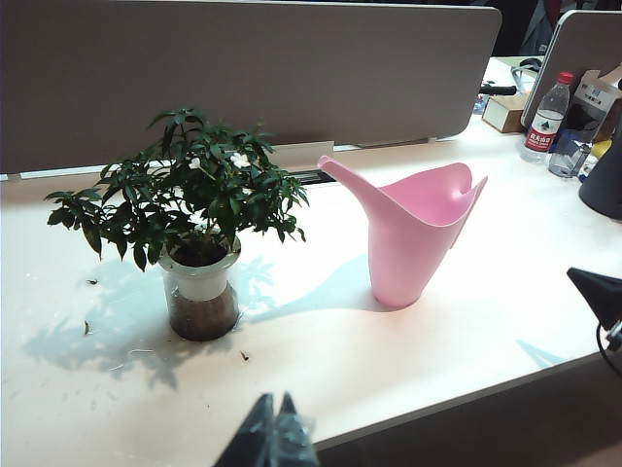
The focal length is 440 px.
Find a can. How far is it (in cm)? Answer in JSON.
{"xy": [412, 238], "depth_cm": 59.8}
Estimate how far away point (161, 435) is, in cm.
53.0
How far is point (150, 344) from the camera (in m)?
0.63
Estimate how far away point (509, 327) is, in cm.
72.4
